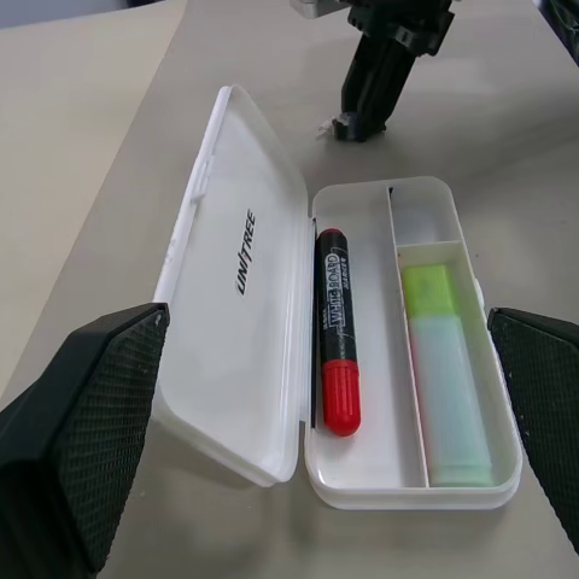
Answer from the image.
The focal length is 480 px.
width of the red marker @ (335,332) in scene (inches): 0.7
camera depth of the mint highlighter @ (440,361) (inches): 8.7
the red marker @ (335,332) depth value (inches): 8.8
